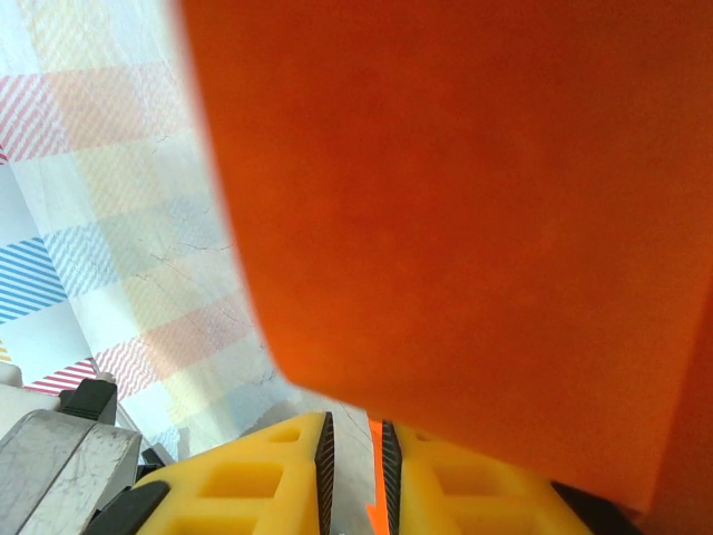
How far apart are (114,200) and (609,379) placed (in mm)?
203

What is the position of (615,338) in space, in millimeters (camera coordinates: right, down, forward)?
(30, 8, 49)

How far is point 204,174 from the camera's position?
11.8 cm

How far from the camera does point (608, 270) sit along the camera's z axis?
47 millimetres

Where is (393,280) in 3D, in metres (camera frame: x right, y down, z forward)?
(0.006, 0.002, 0.063)

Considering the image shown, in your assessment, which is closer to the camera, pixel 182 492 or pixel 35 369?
pixel 182 492

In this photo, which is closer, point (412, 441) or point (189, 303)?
point (412, 441)

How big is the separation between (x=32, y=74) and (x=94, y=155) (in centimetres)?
7.3

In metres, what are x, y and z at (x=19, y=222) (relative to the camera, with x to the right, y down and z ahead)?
(-0.378, -0.053, 0.494)

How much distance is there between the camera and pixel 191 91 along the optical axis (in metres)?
0.11

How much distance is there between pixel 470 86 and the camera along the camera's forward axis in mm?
48

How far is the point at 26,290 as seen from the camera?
1.688 feet

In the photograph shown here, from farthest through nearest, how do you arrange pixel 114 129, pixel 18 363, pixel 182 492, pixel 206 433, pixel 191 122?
pixel 18 363
pixel 206 433
pixel 114 129
pixel 191 122
pixel 182 492

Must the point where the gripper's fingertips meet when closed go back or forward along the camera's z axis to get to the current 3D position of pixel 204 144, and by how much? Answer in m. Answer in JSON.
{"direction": "forward", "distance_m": 0.018}

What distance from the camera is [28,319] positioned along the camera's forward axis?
52.3 centimetres

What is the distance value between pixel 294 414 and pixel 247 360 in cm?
2.5

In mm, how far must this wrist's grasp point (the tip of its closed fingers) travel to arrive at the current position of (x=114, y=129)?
140

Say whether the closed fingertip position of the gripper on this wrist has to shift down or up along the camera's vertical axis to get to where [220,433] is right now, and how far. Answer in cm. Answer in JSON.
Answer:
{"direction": "down", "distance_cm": 4.4}

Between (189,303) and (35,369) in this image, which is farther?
(35,369)

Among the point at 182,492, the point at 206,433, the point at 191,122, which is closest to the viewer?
the point at 182,492

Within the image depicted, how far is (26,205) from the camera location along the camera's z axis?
494mm

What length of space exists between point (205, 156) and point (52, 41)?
0.396 feet

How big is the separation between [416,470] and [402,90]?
5.3 cm

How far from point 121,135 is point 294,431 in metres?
0.13

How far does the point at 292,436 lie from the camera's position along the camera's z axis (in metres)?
0.08

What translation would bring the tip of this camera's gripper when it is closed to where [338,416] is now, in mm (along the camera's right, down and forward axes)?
(-5, 3, 20)

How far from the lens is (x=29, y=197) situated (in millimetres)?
419
